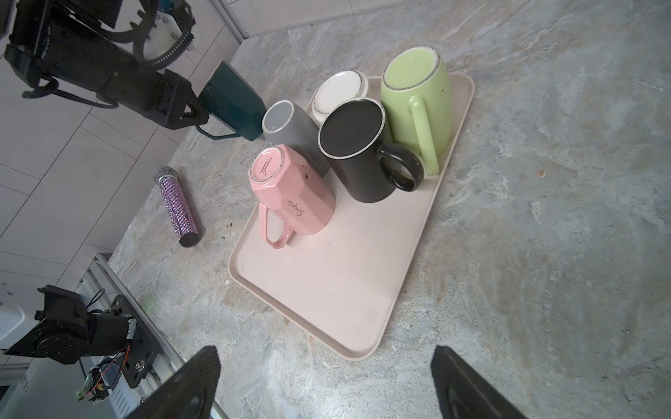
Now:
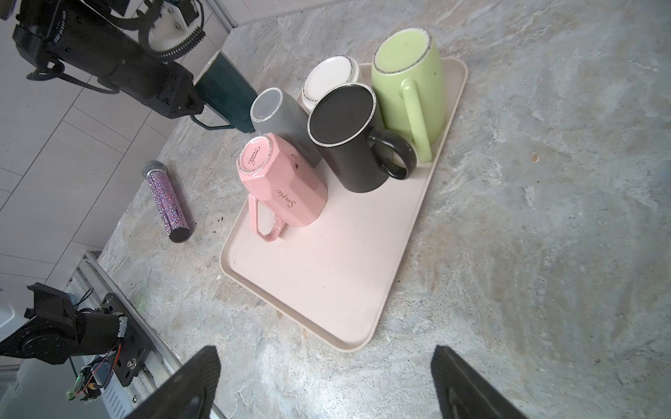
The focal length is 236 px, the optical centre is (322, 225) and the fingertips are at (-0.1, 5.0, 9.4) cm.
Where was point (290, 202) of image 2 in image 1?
[299, 211]
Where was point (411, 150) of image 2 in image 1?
[419, 164]
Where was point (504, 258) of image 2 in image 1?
[510, 271]
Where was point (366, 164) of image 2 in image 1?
[374, 175]
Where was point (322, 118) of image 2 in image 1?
[332, 131]
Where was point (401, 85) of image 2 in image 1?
[410, 101]
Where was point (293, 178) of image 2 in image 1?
[303, 188]
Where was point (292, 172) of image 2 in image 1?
[302, 182]
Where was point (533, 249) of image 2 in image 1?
[539, 263]
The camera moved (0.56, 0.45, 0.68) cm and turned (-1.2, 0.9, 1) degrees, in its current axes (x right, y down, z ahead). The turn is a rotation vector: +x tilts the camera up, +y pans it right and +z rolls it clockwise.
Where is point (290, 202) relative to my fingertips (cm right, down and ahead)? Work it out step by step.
Match in image 1: (299, 211)
Lens distortion: small
Without the rotation = (299, 211) rotated by (1.2, -0.9, -1) degrees = (295, 206)
Disparity in x = 295 − 290 = 5 px, too small to triangulate
Depth ≈ 29.6 cm
Right of the camera ≈ -4.1 cm
Down from the camera ≈ -2.7 cm
From the fingertips = (right, down, depth) − fingertips = (-4.1, -2.7, 29.6) − (-0.1, 5.0, 9.4) = (-4.0, -7.7, 20.2) cm
Between the fingers? no
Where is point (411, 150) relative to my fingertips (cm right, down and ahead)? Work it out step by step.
Match in image 1: (419, 164)
Lens distortion: small
Without the rotation = (419, 164) rotated by (1.2, -0.9, -1) degrees = (414, 157)
Disparity in y = 157 − 150 = 7 px, too small to triangulate
Depth ≈ 23.7 cm
Right of the camera ≈ 9.0 cm
Down from the camera ≈ -7.1 cm
From the fingertips = (right, down, depth) − fingertips = (9.0, -7.1, 23.7) − (-0.1, 5.0, 9.4) = (9.1, -12.1, 14.3) cm
Between the fingers? no
